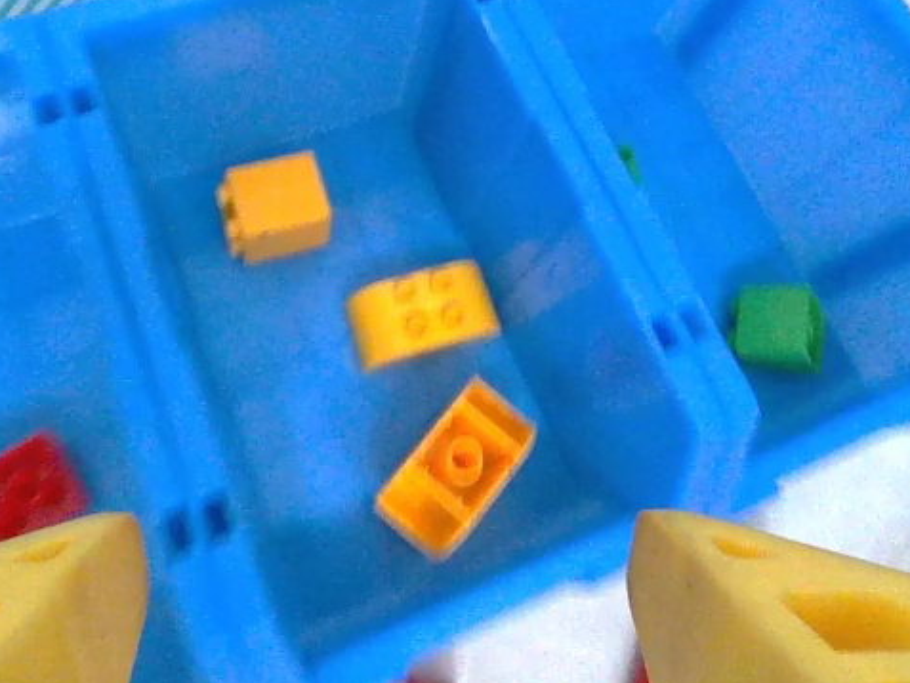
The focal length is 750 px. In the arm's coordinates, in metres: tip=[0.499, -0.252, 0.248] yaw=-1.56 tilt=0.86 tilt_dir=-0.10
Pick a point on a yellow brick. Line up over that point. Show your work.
Yellow brick: pixel (418, 313)
Where the gripper would land: (313, 573)
Gap right in the picture: about 0.040 m
Gap up in the picture: about 0.103 m
Picture right, in the arm's axes = (cos(yaw), sin(yaw)) = (cos(-1.56), sin(-1.56)) = (0.011, -1.000)
Picture up, in the arm's axes = (-sin(yaw), cos(yaw)) = (1.000, 0.011)
Move = gap right * picture right + gap up * picture up = 0.040 * (0.011, -1.000) + 0.103 * (1.000, 0.011) = (0.103, -0.039) m
Goal = tip + move = (0.499, -0.252) + (0.103, -0.039) = (0.602, -0.291) m
Distance to move = sqrt(0.103^2 + (-0.039)^2) = 0.110 m
Lined up before the move (within 0.02 m)? 0.110 >= 0.02, so no
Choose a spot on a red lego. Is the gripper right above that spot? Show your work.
Red lego: pixel (23, 491)
Where the gripper would land: (313, 573)
Gap right in the picture: about -0.108 m
Gap up in the picture: about 0.028 m
Picture right, in the arm's axes = (cos(yaw), sin(yaw)) = (cos(-1.56), sin(-1.56)) = (0.011, -1.000)
Picture up, in the arm's axes = (-sin(yaw), cos(yaw)) = (1.000, 0.011)
Move = gap right * picture right + gap up * picture up = -0.108 * (0.011, -1.000) + 0.028 * (1.000, 0.011) = (0.027, 0.108) m
Goal = tip + move = (0.499, -0.252) + (0.027, 0.108) = (0.526, -0.144) m
Distance to move = sqrt(0.027^2 + 0.108^2) = 0.111 m
Lined up (within 0.02 m)? 0.111 >= 0.02, so no
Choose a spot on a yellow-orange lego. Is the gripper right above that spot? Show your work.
Yellow-orange lego: pixel (474, 449)
Where the gripper would land: (313, 573)
Gap right in the picture: about 0.056 m
Gap up in the picture: about 0.043 m
Picture right, in the arm's axes = (cos(yaw), sin(yaw)) = (cos(-1.56), sin(-1.56)) = (0.011, -1.000)
Picture up, in the arm's axes = (-sin(yaw), cos(yaw)) = (1.000, 0.011)
Move = gap right * picture right + gap up * picture up = 0.056 * (0.011, -1.000) + 0.043 * (1.000, 0.011) = (0.044, -0.056) m
Goal = tip + move = (0.499, -0.252) + (0.044, -0.056) = (0.543, -0.308) m
Distance to move = sqrt(0.044^2 + (-0.056)^2) = 0.071 m
Lined up (within 0.02 m)? 0.071 >= 0.02, so no
